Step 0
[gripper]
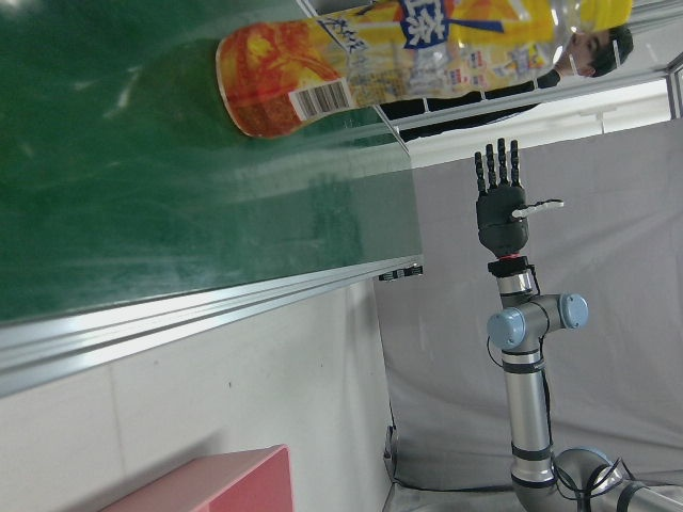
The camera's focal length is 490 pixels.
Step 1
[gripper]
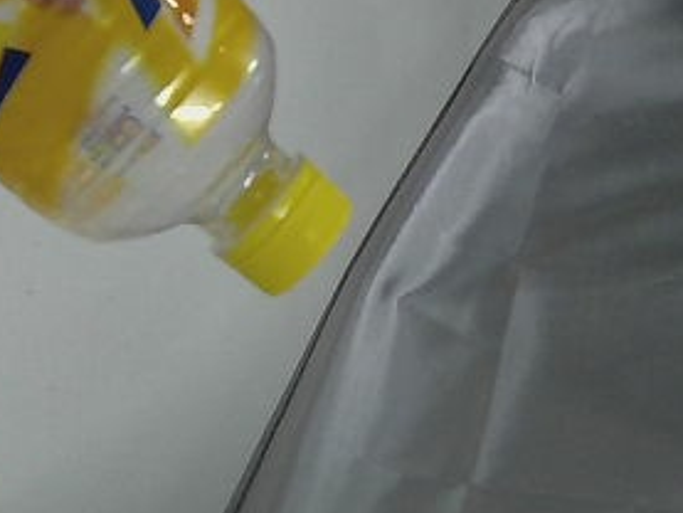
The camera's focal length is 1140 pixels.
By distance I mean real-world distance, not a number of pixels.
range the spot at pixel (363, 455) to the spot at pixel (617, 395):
156 millimetres
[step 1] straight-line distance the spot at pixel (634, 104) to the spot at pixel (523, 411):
372 millimetres
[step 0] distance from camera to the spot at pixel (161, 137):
216 millimetres
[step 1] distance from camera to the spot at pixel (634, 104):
951 millimetres
